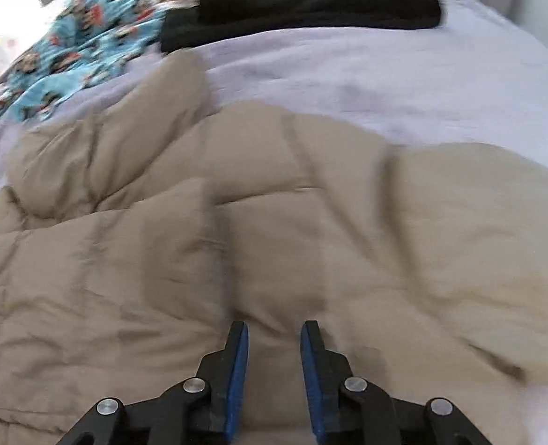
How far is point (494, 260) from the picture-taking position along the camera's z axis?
0.119 meters

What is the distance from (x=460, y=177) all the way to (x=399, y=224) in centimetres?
5.6

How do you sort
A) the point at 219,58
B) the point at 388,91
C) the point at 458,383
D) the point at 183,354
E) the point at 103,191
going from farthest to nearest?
the point at 219,58 → the point at 388,91 → the point at 103,191 → the point at 183,354 → the point at 458,383

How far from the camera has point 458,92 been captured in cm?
24.8

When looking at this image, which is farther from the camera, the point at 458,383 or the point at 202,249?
the point at 202,249

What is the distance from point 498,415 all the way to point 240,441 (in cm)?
12.7

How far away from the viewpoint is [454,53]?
12.16 inches

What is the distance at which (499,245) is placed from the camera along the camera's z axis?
12.3 centimetres

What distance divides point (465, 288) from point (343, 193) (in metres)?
0.083

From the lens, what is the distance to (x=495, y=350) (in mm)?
99

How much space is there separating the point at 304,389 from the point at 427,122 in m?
0.232

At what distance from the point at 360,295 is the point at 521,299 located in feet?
0.302

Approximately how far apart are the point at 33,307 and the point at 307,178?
0.656 ft

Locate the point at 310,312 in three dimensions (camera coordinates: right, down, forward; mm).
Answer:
(17, 42, 130)

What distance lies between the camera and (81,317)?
13.9 centimetres

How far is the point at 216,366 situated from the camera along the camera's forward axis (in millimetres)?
84

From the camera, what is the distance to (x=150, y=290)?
152 mm

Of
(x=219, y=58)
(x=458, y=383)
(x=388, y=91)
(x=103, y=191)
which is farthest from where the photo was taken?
(x=219, y=58)

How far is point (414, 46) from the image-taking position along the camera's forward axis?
0.317 metres

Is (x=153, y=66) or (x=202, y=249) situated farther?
(x=153, y=66)

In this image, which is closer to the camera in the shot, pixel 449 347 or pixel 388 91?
pixel 449 347

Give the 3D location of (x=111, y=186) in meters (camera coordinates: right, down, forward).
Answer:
(-0.122, -0.030, 0.194)

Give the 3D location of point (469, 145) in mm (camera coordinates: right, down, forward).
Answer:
(135, -59, 165)
